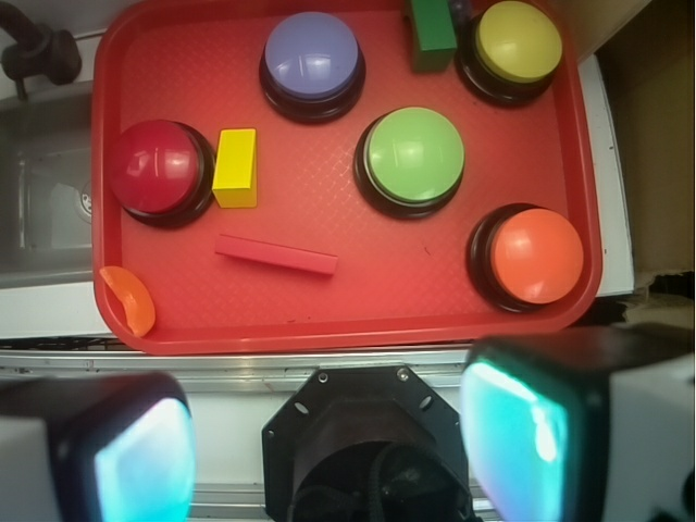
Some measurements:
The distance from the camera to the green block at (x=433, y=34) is 0.271 metres.
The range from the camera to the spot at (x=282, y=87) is 0.265 metres.
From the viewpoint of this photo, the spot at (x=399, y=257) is 0.289 metres away.
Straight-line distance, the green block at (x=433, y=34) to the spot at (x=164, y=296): 0.299 metres.
